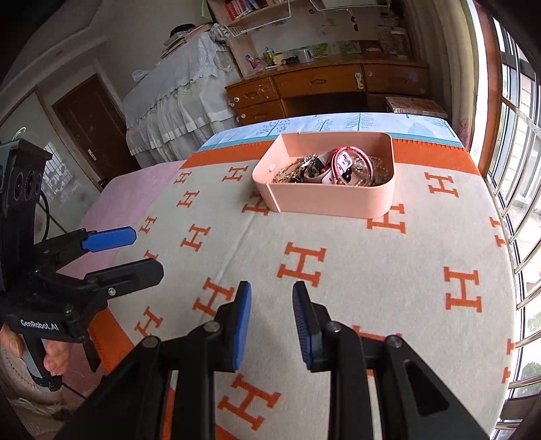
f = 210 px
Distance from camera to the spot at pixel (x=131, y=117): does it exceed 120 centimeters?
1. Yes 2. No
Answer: 1
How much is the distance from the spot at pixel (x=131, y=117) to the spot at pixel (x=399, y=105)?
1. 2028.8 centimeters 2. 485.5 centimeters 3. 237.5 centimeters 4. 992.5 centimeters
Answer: 3
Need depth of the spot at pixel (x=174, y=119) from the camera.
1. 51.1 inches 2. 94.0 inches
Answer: 1
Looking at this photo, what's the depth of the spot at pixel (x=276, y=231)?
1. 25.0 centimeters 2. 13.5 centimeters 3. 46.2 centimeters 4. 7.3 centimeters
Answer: 1
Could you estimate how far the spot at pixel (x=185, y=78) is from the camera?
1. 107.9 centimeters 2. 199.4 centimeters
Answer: 1
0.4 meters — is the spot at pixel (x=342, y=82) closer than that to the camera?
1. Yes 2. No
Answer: 2
